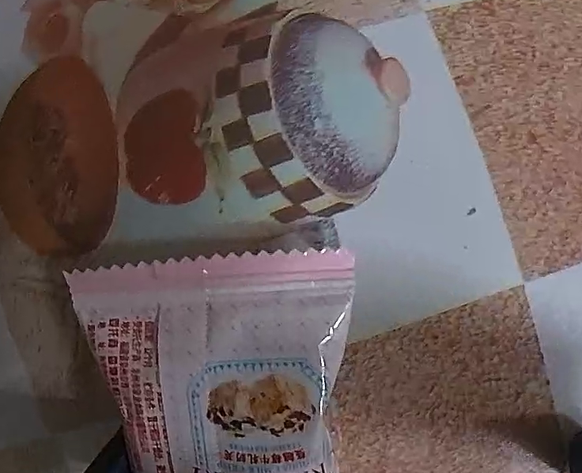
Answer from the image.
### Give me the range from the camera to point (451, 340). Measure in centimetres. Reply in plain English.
9.7 cm or so.

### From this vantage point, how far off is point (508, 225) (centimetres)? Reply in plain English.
About 9.3 cm.

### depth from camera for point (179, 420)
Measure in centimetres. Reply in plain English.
Depth: 8.8 cm.

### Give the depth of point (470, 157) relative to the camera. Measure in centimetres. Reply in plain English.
Estimated at 9.4 cm.

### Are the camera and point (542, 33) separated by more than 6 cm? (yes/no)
yes

